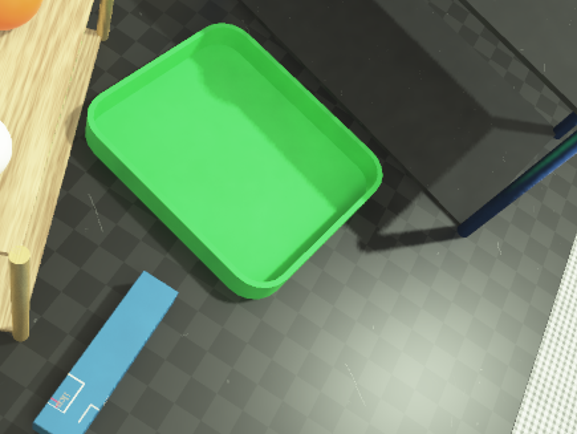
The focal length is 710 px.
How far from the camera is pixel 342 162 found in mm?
942

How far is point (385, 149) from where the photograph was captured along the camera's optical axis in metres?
0.974

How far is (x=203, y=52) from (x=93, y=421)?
0.491 meters

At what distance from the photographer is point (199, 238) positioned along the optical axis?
0.790 m

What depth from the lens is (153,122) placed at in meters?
0.876

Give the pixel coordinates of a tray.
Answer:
[234,157]

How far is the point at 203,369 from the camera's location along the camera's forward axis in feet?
2.521

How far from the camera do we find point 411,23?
1.094 metres

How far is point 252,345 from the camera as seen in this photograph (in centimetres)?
79.7

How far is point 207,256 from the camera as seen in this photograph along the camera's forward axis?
2.638 ft

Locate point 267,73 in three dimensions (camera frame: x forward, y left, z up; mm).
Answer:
(953, 29, 193)

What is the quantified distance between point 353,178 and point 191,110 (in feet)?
0.748

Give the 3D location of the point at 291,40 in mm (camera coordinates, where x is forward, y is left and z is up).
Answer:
(1000, -4, 250)
